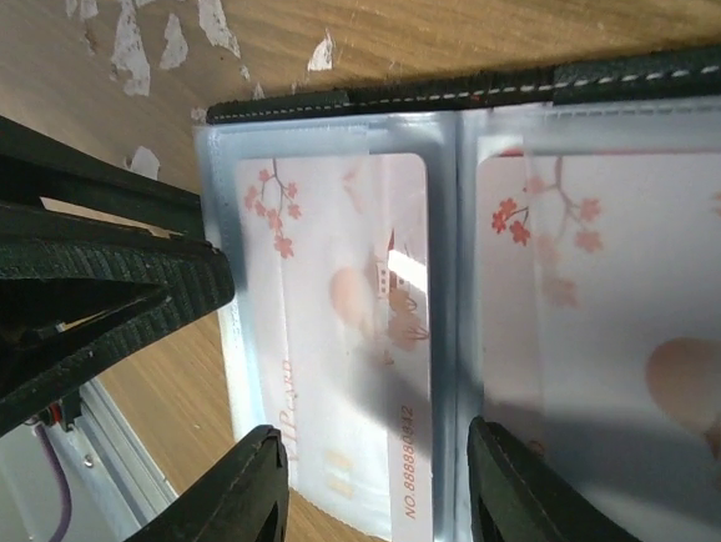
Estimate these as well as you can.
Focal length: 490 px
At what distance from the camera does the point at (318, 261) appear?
0.106 m.
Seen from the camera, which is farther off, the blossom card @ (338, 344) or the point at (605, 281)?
The blossom card @ (338, 344).
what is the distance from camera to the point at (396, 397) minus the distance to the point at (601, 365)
0.026 m.
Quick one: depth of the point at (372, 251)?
0.095 m.
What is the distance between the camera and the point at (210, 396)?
0.187 m.
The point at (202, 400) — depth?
0.193 m.
